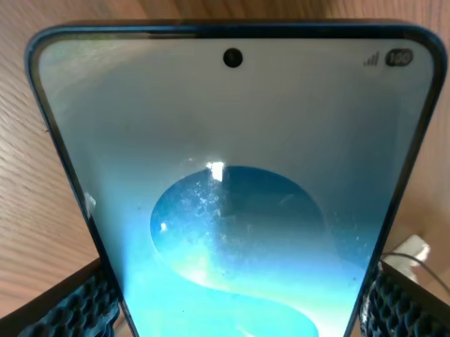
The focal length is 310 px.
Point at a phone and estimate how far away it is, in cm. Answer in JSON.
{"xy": [236, 127], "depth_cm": 6.3}
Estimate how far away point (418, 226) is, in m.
0.53
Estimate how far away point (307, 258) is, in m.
0.08
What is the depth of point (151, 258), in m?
0.08
